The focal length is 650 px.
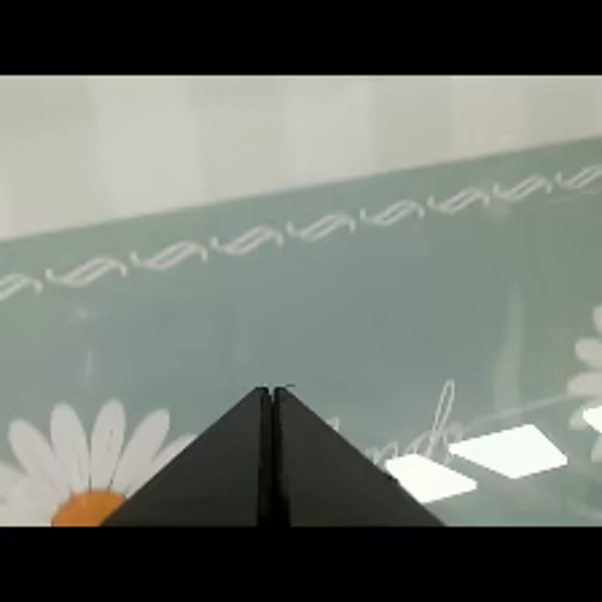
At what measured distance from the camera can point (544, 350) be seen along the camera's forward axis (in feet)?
1.147

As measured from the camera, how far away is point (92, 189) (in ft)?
0.876

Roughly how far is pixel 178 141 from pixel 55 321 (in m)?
0.093

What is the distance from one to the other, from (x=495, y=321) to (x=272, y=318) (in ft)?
0.397

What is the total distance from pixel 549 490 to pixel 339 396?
0.485 feet

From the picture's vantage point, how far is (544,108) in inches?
12.43

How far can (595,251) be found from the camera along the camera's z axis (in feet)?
1.130

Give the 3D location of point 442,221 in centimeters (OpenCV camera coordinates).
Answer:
(7.9, -4.4, 31.6)

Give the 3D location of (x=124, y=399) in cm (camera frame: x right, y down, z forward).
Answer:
(-7.0, 3.9, 29.1)

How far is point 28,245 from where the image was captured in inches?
10.46

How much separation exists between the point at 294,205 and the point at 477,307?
11.2cm

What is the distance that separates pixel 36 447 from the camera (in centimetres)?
28.5

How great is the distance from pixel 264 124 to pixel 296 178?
0.090 ft

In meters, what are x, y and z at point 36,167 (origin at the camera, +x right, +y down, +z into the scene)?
(-0.098, -0.058, 0.259)

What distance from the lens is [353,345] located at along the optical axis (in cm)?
31.7

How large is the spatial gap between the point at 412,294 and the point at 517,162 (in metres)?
0.083

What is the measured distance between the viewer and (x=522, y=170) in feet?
1.054

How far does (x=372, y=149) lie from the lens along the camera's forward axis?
297 millimetres
